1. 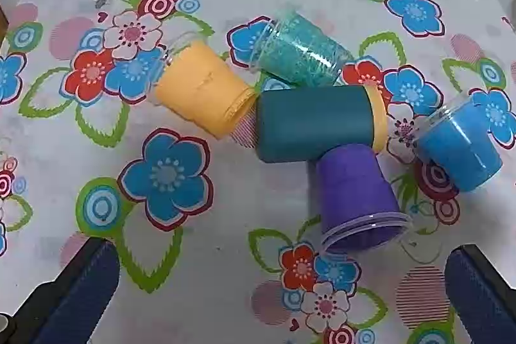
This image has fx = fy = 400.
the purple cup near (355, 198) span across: 6.0 centimetres
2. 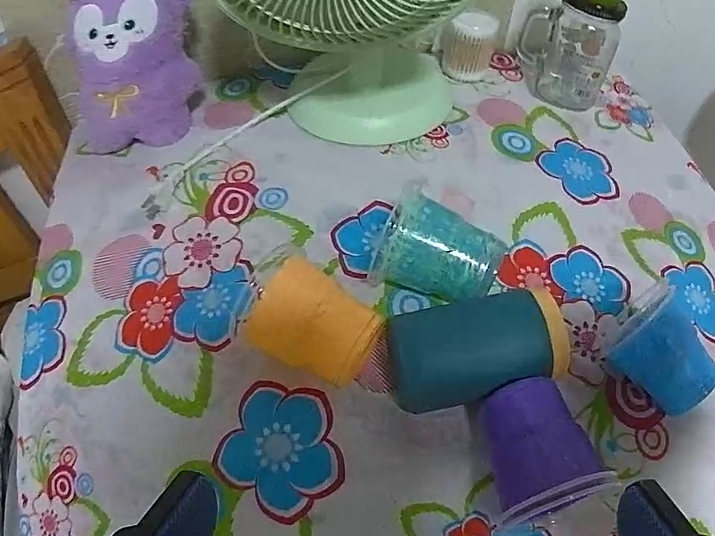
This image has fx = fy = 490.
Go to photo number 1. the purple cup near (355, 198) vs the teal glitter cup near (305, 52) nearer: The purple cup
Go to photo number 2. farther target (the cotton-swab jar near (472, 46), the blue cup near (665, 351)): The cotton-swab jar
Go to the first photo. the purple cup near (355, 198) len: 8.9 centimetres
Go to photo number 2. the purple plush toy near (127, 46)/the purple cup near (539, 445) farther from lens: The purple plush toy
